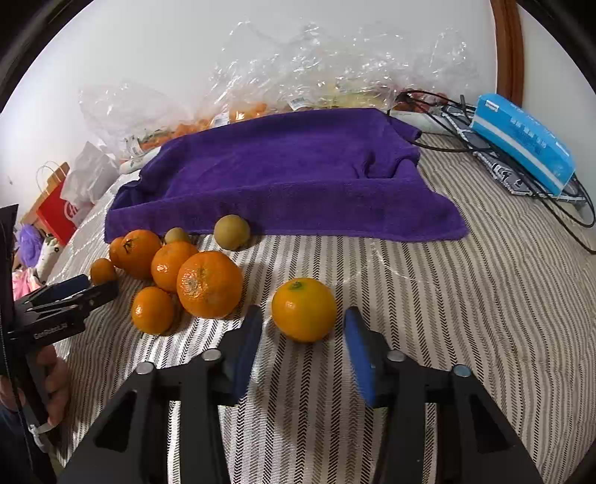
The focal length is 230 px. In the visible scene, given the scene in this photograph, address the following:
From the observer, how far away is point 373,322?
0.399ft

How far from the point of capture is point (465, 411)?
4.3 cm

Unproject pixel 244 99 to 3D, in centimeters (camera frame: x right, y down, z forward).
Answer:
(-11.5, -30.4, 37.1)

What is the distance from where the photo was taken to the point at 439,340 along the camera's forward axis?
105mm

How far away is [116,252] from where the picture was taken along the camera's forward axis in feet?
0.56

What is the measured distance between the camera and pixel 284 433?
87 millimetres

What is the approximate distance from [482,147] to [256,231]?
0.30 m

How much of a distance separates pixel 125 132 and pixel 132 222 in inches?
12.87

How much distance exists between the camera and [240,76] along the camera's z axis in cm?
34.2

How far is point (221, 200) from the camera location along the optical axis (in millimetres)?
170

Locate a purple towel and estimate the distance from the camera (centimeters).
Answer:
(291, 175), 22.5 centimeters

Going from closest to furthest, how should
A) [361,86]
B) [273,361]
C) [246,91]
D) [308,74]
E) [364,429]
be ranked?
[364,429] → [273,361] → [361,86] → [308,74] → [246,91]

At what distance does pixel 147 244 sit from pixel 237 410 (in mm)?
142

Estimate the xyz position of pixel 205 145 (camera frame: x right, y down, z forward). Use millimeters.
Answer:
(-161, -178, 323)

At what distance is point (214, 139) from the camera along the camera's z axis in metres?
0.32

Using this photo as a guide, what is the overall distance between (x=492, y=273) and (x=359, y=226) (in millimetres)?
108

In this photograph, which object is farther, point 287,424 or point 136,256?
point 136,256

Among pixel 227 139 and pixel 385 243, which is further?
pixel 227 139

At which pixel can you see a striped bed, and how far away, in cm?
(466, 298), 11.7 cm
